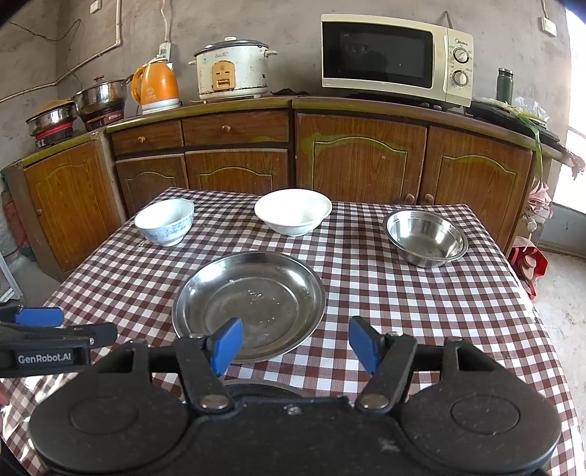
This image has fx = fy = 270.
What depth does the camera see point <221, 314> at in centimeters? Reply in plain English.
I'd estimate 38.0 cm.
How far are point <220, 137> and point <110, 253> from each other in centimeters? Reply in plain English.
50.6 cm
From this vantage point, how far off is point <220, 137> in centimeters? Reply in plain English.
The depth is 79.4 cm.
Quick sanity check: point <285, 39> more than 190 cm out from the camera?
no
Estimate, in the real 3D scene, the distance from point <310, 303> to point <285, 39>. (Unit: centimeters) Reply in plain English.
Estimated: 118.4 cm.
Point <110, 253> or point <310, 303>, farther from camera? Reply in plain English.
Point <110, 253> is more distant.
